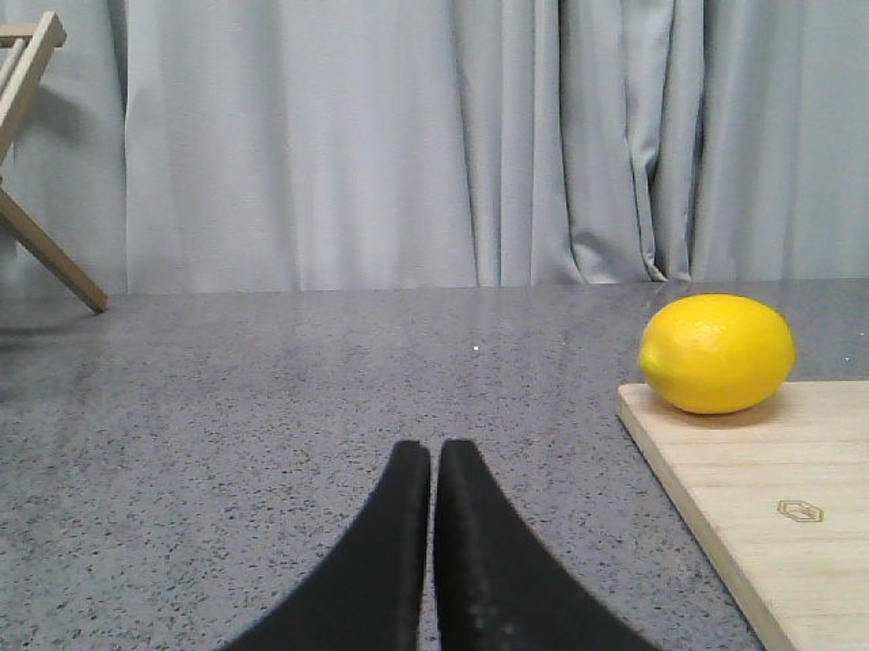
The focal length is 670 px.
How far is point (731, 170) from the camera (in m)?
0.708
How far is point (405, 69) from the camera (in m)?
0.672
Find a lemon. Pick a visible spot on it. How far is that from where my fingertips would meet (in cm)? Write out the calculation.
Where the fingertips would meet: pixel (432, 488), depth ≈ 11.6 cm
Lemon: pixel (717, 353), depth ≈ 34.3 cm
Ahead = object depth - fingertip depth = 34.3 - 11.6 = 22.7 cm
Right of the fingertips ≈ 14.4 cm
Down from the fingertips ≈ -0.5 cm
Distance = √(ahead² + right² + down²) = √(22.7² + 14.4² + (-0.5)²) = 26.9 cm
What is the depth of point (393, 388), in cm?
46.4
